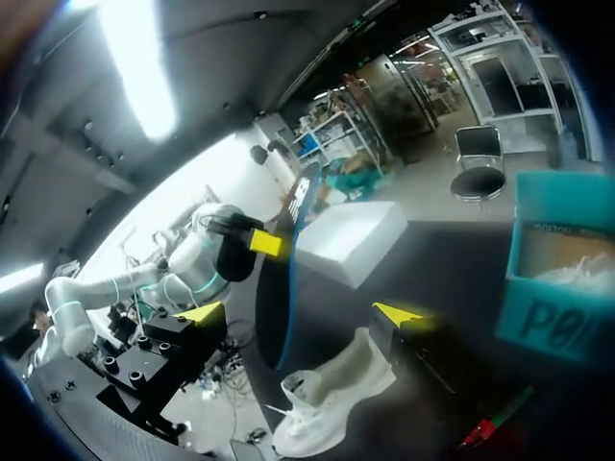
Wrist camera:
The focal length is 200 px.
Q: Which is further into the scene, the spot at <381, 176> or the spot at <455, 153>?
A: the spot at <381, 176>
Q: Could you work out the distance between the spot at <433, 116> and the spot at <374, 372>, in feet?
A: 12.0 ft
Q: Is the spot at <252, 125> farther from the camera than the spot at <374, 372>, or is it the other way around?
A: the spot at <252, 125>
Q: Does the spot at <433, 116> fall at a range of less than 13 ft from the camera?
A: yes
